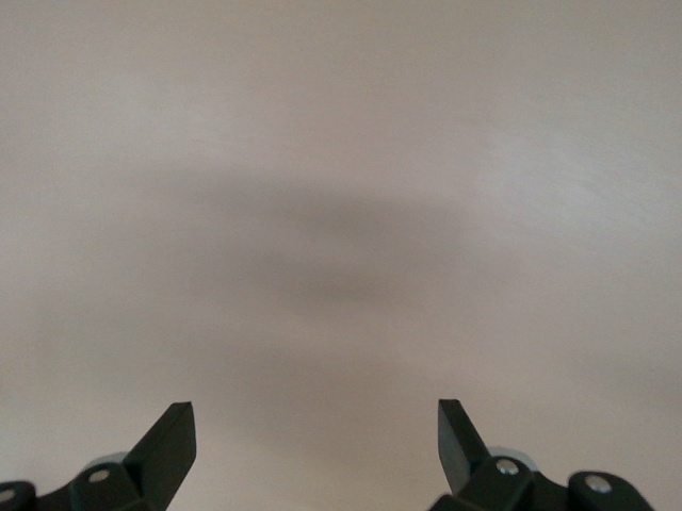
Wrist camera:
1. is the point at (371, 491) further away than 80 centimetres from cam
No.
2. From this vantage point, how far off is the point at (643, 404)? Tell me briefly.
Maybe 37.7 centimetres.
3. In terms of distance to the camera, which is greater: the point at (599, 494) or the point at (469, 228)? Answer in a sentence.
It's the point at (469, 228).
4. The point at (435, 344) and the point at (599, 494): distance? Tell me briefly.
32.5 centimetres
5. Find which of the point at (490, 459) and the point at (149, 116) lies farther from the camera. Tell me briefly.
The point at (149, 116), I'd say.
